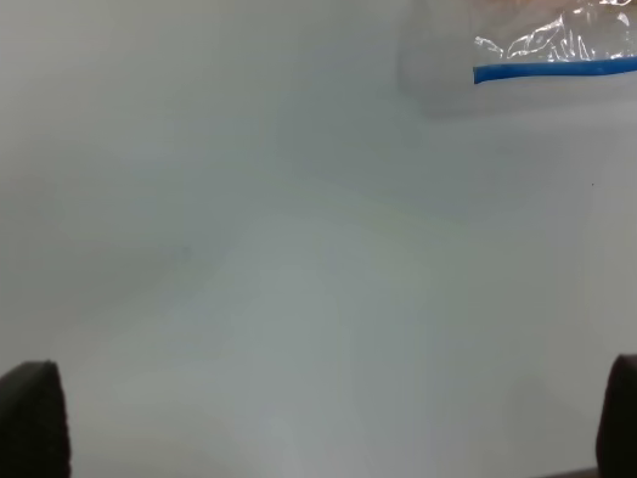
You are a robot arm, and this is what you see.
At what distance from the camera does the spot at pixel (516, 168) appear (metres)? Roughly 0.436 m from the viewpoint.
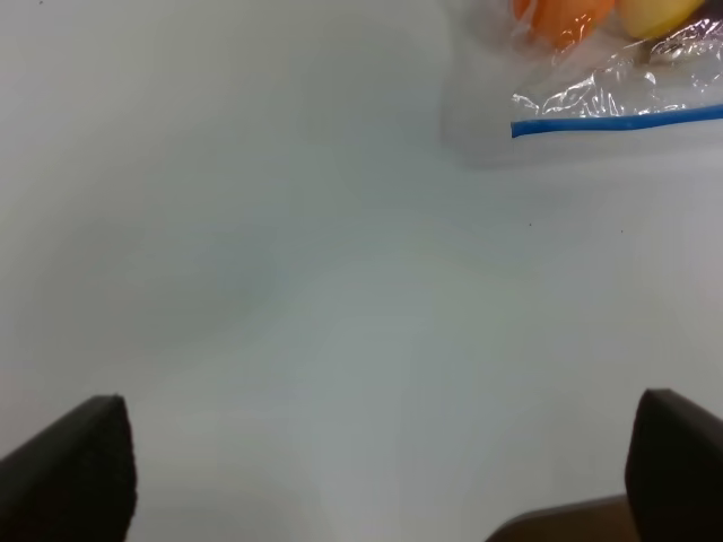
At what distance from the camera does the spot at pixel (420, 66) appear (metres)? Roughly 0.498 m from the viewpoint.
